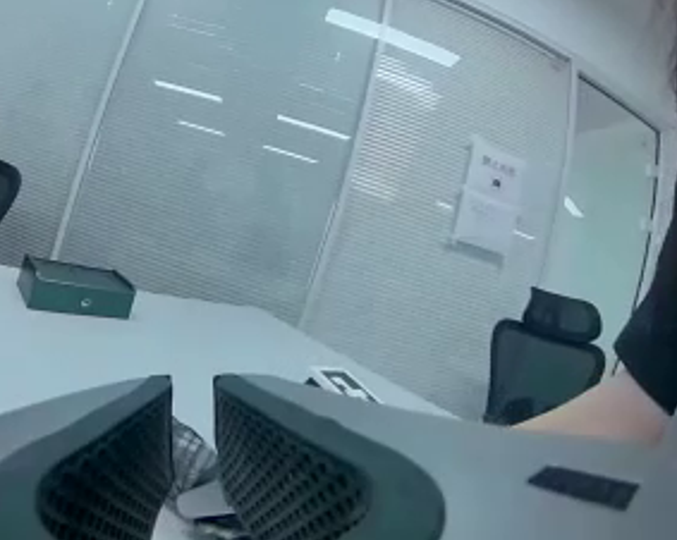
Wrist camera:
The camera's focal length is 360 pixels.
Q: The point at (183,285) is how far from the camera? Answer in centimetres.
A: The depth is 132.7 cm.
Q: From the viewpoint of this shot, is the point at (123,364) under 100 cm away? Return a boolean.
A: true
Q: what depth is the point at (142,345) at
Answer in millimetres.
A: Somewhere near 631 mm.
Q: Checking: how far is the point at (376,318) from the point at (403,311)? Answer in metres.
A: It's about 0.118 m.
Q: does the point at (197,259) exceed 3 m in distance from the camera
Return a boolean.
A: false
